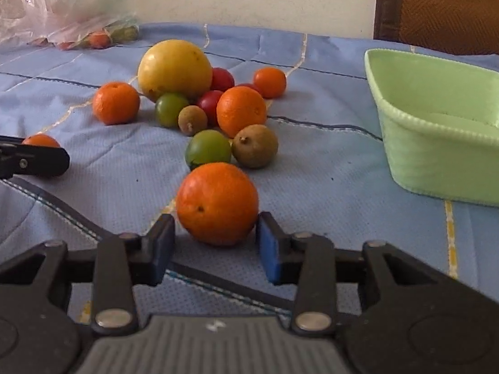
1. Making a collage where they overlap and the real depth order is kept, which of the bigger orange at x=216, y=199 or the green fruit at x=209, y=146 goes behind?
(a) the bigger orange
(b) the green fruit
(b)
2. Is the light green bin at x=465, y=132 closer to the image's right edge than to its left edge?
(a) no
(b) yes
(b)
